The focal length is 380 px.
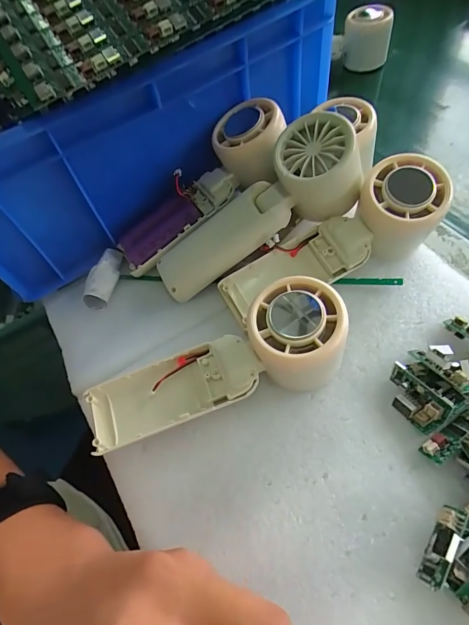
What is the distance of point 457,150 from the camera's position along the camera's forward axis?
83.0cm

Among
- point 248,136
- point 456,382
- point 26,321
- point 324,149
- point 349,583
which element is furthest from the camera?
point 26,321

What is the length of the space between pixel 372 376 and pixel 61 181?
25.0 centimetres

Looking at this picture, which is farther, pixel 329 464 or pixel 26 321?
pixel 26 321

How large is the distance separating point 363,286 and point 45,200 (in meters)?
0.24

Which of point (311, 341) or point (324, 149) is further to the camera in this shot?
point (324, 149)

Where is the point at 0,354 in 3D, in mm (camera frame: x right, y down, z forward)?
(-528, 95, 848)

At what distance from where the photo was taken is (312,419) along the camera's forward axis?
22.9 cm

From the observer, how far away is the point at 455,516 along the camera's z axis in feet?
0.61

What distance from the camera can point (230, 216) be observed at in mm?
277

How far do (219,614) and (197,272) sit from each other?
7.78 inches

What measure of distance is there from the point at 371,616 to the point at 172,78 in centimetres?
31.7

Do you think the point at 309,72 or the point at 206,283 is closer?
the point at 206,283

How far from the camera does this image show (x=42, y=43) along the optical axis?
0.20 m

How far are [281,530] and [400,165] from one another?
237mm

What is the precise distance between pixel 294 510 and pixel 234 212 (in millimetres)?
198

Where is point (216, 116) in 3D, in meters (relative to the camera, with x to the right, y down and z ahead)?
(-0.013, -0.150, 0.287)

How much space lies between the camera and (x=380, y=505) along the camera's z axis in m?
0.20

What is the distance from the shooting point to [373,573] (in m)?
0.19

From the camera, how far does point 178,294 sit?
281mm

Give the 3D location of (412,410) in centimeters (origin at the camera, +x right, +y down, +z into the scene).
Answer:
(10.3, 5.7, 21.7)

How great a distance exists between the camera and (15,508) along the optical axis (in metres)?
0.22

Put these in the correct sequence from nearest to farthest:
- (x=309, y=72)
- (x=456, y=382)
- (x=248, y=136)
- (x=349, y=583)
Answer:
(x=349, y=583), (x=456, y=382), (x=248, y=136), (x=309, y=72)
